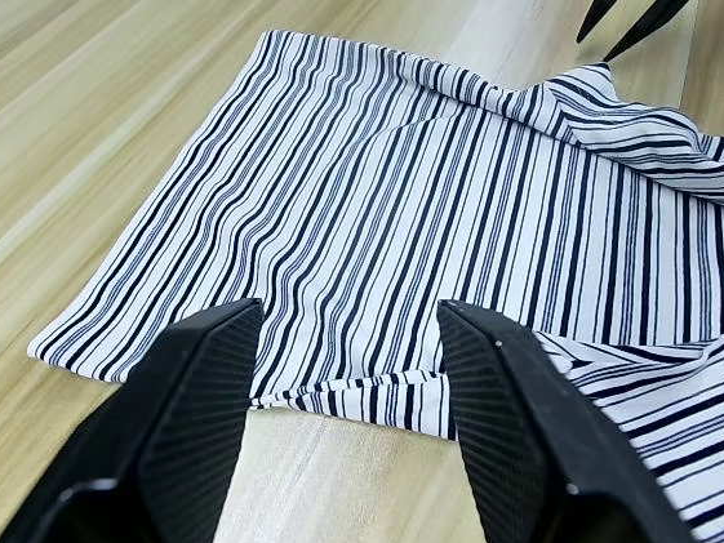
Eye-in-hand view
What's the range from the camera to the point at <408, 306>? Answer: ~21.2 centimetres
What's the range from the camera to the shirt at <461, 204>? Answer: ~24.7 centimetres
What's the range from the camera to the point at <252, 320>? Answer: ~9.3 centimetres
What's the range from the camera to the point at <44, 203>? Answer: ~27.5 centimetres
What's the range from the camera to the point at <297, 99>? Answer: ~31.3 centimetres
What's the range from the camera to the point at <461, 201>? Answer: ~24.8 centimetres
